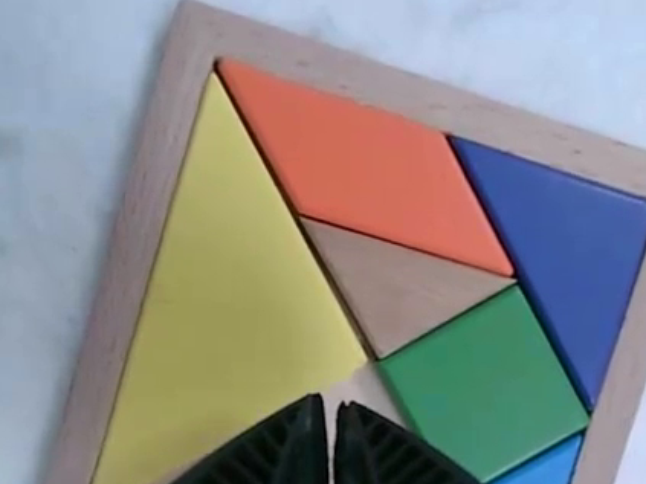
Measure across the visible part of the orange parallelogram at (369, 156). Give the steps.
Real size ~ 2.7 cm
Opposite edges: (346, 227), (385, 112)
Size in the image = sqrt((385 - 346)**2 + (227 - 112)**2) = 121 px
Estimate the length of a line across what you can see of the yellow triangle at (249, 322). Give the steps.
Real size ~ 5.1 cm
Opposite edges: (147, 293), (367, 356)
Size in the image = sqrt((367 - 147)**2 + (356 - 293)**2) = 229 px
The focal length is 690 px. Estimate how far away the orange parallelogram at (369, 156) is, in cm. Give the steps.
Distance = focal length * real size / size in the image = 690 * 2.7 / 121 = 15.4 cm
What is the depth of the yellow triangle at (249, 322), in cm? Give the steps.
Distance = focal length * real size / size in the image = 690 * 5.1 / 229 = 15.4 cm
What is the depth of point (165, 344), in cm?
15.3
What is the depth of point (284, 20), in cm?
15.5
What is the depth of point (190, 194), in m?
0.151
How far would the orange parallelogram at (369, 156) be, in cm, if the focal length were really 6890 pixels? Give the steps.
Distance = focal length * real size / size in the image = 6890 * 2.7 / 121 = 153.7 cm
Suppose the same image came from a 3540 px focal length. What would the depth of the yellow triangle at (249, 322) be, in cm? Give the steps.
Distance = focal length * real size / size in the image = 3540 * 5.1 / 229 = 78.8 cm
